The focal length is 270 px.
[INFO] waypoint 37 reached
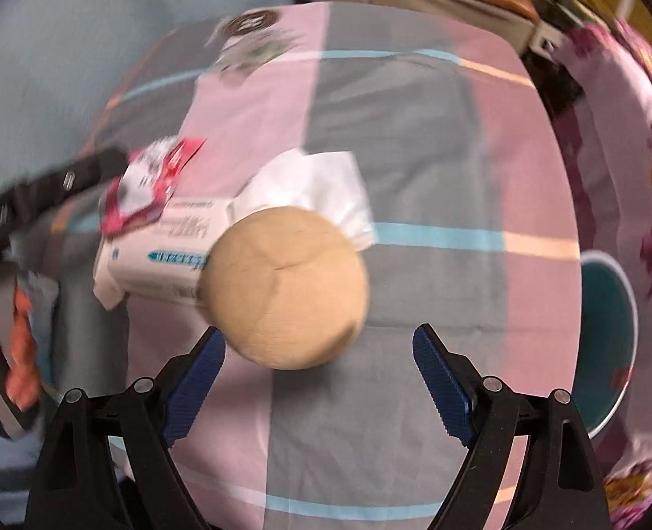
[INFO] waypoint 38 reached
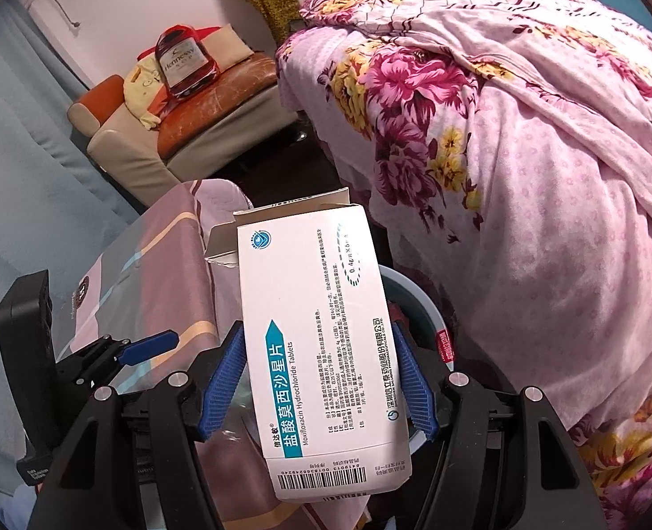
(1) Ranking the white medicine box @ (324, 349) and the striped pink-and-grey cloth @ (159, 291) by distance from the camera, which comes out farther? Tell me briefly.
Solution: It would be the striped pink-and-grey cloth.
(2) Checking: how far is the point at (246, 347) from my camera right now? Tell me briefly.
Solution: The depth is 10.1 cm.
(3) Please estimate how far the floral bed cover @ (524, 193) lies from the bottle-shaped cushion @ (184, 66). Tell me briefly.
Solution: 147.8 cm
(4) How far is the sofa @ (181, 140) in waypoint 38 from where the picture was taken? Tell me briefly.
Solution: 95.1 cm from the camera.
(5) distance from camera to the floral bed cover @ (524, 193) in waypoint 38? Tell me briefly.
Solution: It's roughly 14.3 cm from the lens.
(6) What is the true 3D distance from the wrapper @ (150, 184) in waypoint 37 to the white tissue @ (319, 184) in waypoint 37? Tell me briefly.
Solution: That's roughly 12.3 cm.
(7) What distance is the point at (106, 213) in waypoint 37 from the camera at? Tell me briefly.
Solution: It's 14.8 cm away.
